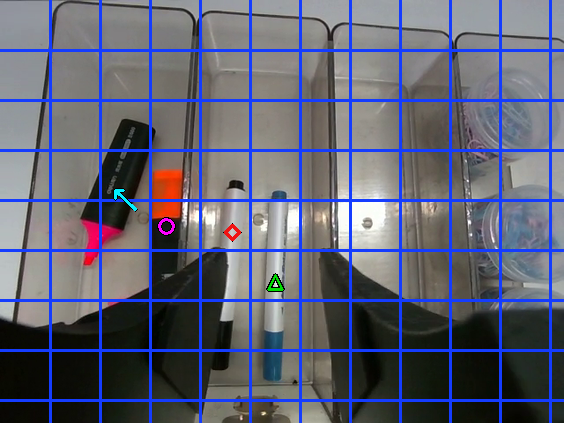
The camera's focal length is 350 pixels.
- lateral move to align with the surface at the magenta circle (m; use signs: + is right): -0.069
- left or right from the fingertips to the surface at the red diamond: left
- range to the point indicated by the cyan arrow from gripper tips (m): 0.129
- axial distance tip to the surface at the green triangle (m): 0.028
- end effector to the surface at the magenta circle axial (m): 0.051
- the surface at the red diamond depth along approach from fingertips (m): 0.053
